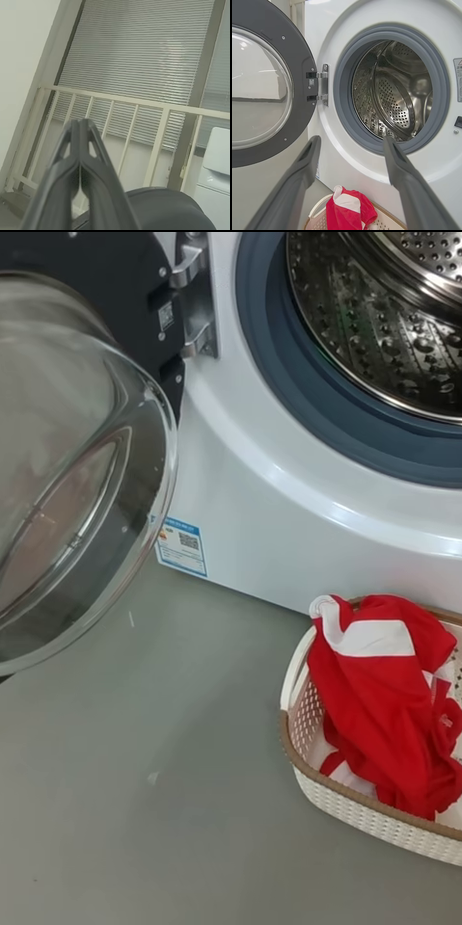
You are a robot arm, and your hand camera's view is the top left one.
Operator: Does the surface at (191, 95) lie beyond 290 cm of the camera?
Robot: No
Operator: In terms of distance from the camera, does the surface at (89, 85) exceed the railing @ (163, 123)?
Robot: Yes
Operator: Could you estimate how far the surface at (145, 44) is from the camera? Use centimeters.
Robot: 165.6 cm
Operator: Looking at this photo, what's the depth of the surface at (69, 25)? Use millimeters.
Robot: 1975 mm
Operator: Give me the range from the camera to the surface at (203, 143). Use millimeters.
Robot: 1294 mm
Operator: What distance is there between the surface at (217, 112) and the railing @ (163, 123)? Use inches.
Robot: 10.4 in
